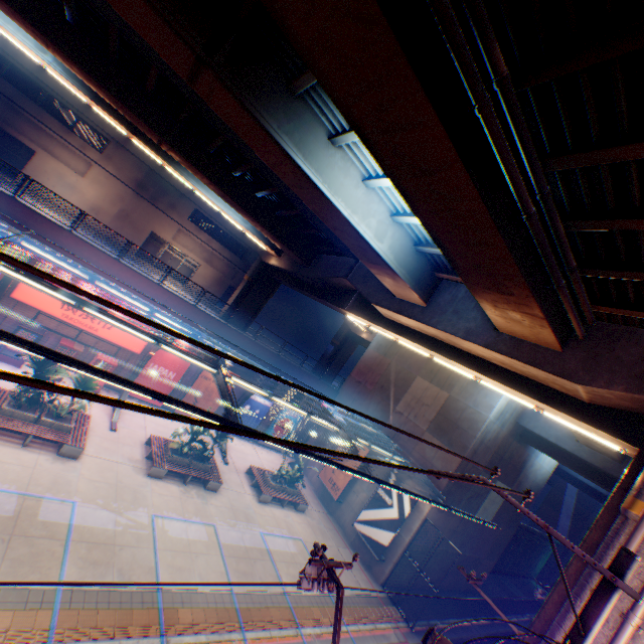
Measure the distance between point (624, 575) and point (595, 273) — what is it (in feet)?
21.5

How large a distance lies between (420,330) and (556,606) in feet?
32.5

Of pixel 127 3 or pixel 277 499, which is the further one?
pixel 277 499

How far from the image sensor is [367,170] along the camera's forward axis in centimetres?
1048

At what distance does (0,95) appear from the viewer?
91.5 ft

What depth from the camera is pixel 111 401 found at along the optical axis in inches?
65.1

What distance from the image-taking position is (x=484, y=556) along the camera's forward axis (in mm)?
26500

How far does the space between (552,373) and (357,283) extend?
10.7 metres

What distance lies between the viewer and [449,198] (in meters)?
6.70

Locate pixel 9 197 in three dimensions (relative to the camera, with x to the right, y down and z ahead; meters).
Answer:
(-14.84, -5.90, 15.30)

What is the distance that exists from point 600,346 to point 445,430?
13.7 m

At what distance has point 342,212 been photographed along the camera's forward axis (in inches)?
428

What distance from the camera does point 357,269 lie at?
19.1m

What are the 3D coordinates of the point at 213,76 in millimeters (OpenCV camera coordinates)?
(-2750, -6230, 8188)

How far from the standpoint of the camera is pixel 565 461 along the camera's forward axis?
20.4 metres

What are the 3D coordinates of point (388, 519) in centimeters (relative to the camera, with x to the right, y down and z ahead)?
(414, 1224, 1994)

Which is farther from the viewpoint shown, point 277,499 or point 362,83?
point 277,499

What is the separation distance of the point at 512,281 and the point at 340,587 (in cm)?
783

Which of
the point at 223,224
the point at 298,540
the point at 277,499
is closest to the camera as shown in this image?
the point at 298,540

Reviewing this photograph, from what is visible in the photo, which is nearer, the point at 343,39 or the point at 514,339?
the point at 343,39

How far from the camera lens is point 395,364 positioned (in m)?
26.7

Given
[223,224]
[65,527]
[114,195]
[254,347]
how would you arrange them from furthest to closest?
1. [223,224]
2. [114,195]
3. [254,347]
4. [65,527]

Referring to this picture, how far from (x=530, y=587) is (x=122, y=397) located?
167 ft
